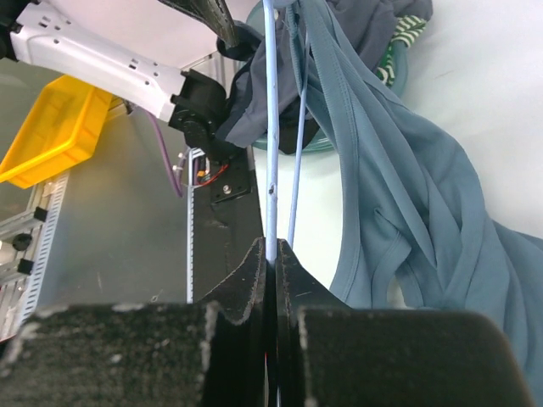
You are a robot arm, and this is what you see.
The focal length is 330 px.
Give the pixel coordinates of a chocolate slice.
I can't answer that: there isn't a chocolate slice in the photo.
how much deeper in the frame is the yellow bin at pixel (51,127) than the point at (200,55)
Around 0.124m, I think.
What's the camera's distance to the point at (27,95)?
It's about 0.889m away.
